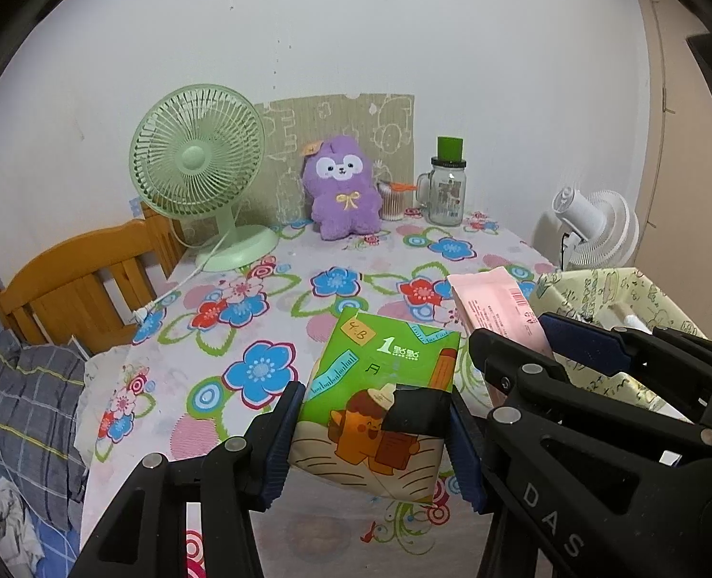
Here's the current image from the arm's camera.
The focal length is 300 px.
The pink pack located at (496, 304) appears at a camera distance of 13.9 centimeters.
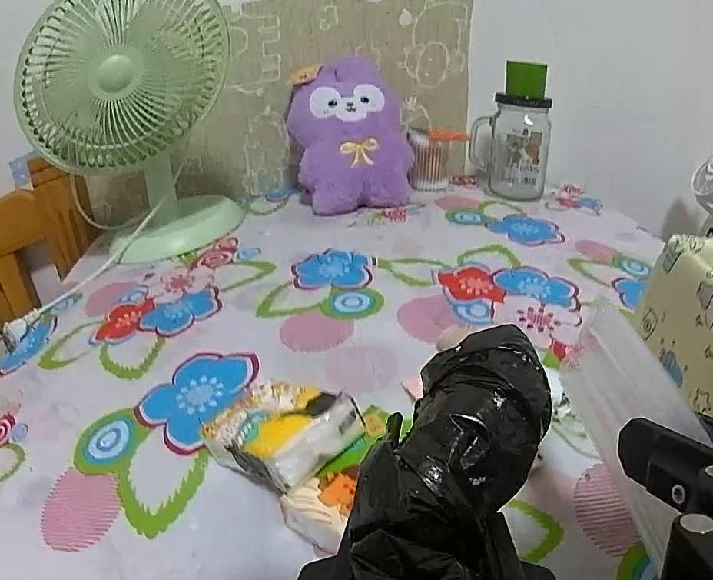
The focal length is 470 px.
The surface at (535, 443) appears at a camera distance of 9.9 centimeters.
